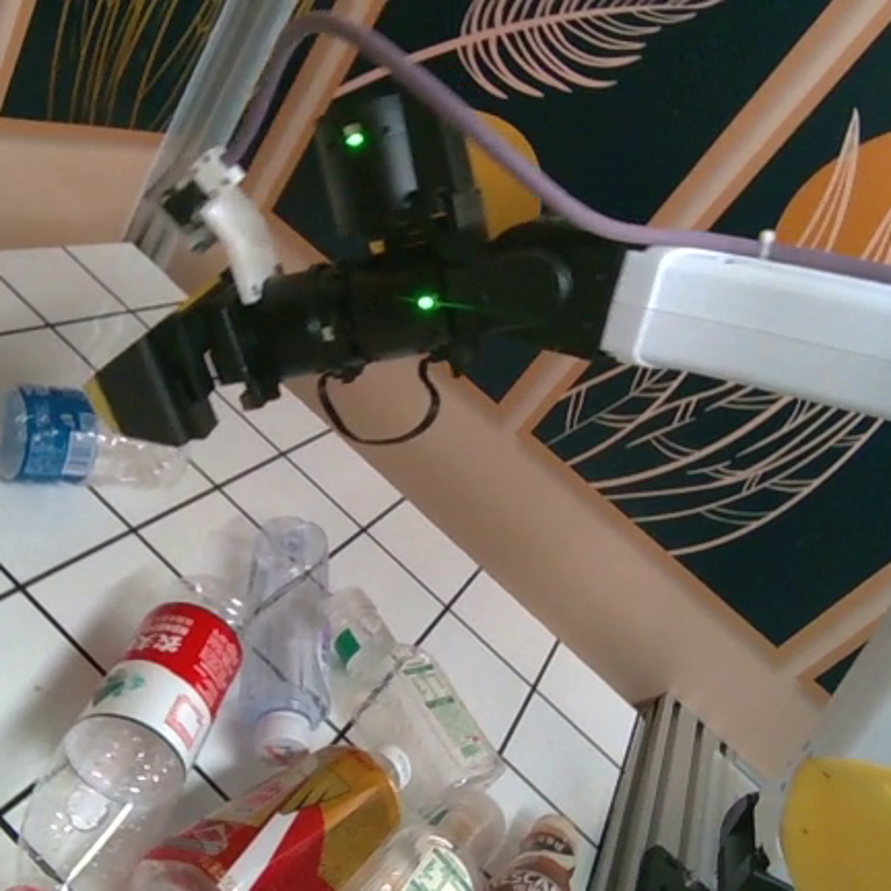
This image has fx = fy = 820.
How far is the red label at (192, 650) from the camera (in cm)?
45.6
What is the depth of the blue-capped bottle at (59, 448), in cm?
52.9
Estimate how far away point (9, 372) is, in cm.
60.7
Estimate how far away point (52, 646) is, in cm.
46.7
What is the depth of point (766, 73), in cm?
62.3
